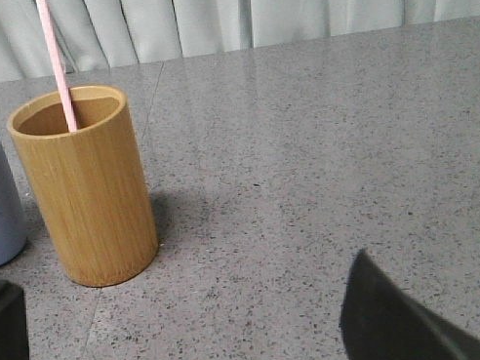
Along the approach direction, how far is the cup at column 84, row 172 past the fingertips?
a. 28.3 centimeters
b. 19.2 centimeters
b. 19.2 centimeters
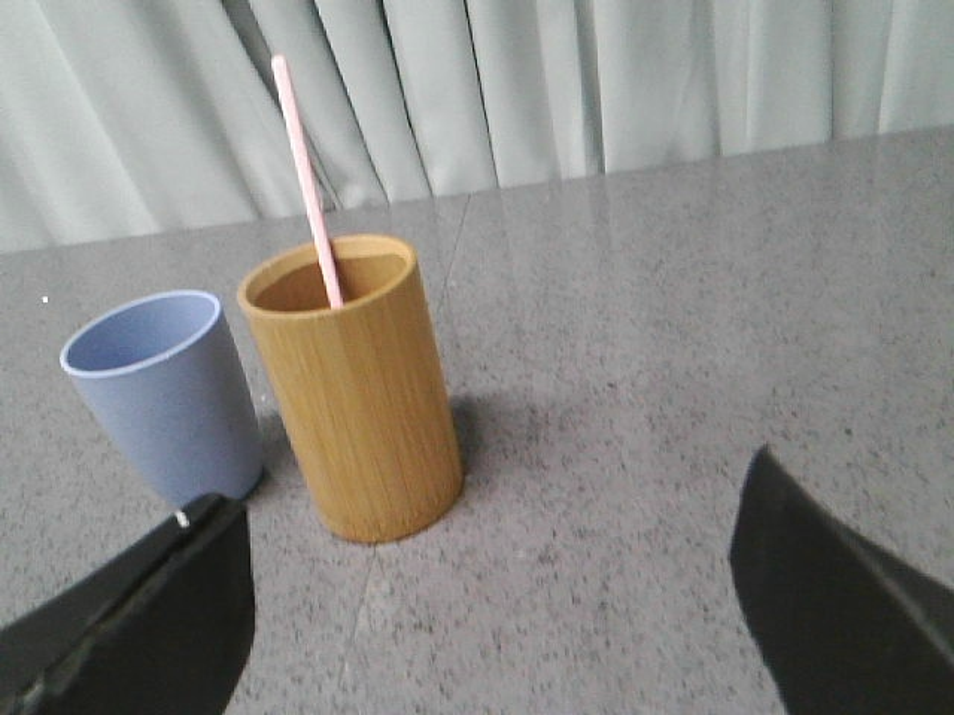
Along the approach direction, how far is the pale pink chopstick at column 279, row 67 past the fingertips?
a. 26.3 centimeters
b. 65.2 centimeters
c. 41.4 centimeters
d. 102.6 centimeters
a. 26.3 centimeters
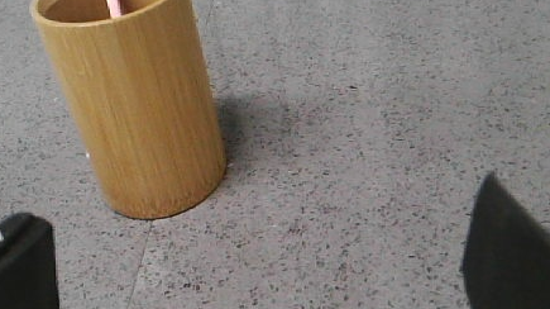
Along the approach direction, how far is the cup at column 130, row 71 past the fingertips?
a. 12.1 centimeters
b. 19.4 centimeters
b. 19.4 centimeters
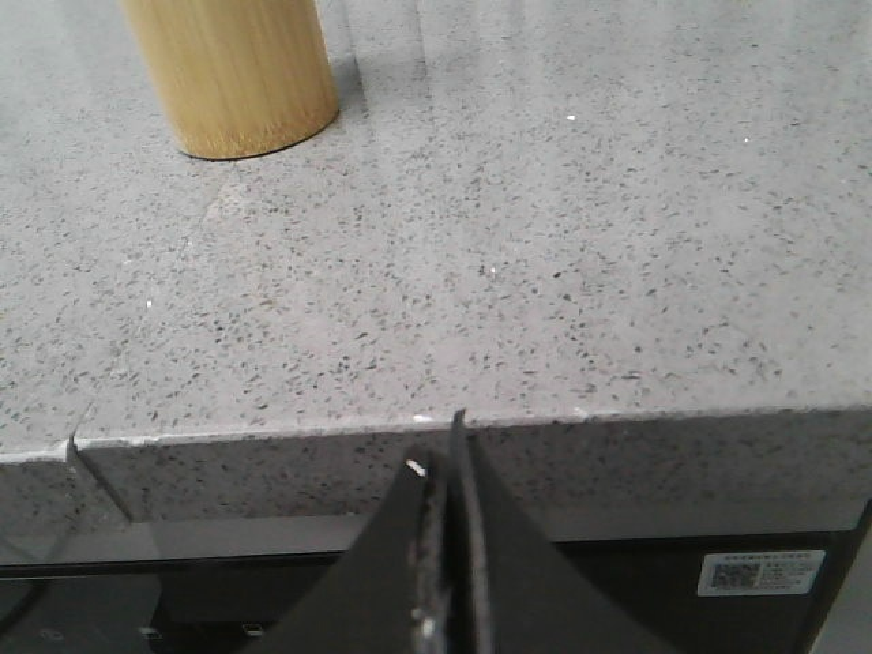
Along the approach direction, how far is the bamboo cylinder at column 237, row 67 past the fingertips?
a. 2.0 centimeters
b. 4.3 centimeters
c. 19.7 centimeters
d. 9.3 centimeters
c. 19.7 centimeters
